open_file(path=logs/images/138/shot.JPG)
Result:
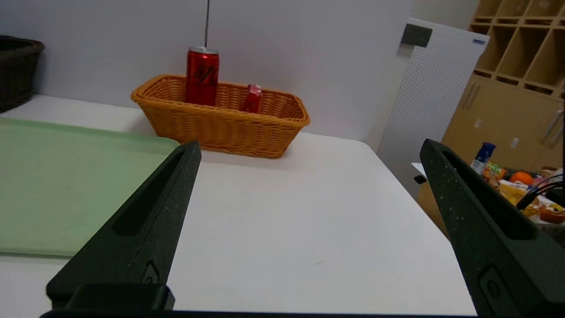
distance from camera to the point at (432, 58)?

about 1268mm

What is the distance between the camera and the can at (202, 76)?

about 489mm

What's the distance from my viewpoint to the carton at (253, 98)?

about 561mm

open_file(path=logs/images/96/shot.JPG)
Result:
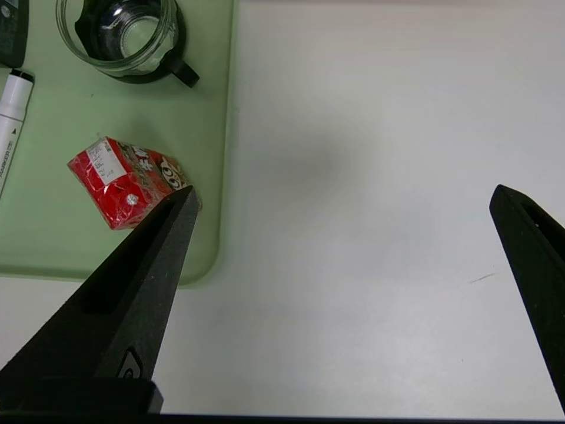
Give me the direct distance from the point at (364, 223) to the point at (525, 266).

about 188mm

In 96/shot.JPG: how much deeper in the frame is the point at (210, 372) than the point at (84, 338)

about 220mm

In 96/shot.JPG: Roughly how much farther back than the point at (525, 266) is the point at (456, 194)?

about 182mm

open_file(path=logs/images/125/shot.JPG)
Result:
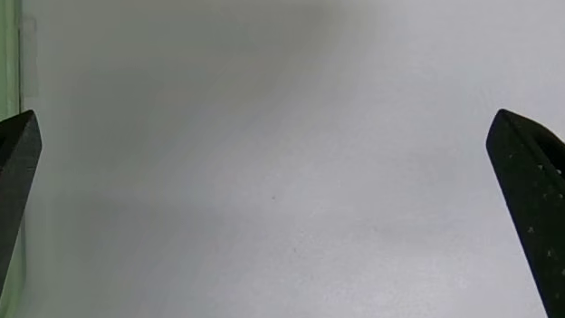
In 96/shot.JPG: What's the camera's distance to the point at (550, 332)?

about 88mm

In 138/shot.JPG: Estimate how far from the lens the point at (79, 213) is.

about 302mm

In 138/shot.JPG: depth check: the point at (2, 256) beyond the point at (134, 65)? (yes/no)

no

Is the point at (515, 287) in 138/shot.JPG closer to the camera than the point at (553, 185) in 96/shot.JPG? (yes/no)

yes

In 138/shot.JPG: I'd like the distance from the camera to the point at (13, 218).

about 279mm

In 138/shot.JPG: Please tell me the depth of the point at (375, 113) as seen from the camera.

about 690mm

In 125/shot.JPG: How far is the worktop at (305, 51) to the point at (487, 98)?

about 72mm

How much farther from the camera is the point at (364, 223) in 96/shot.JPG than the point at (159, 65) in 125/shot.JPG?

59mm

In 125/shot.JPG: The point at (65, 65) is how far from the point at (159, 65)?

about 38mm

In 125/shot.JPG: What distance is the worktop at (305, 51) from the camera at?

about 231mm

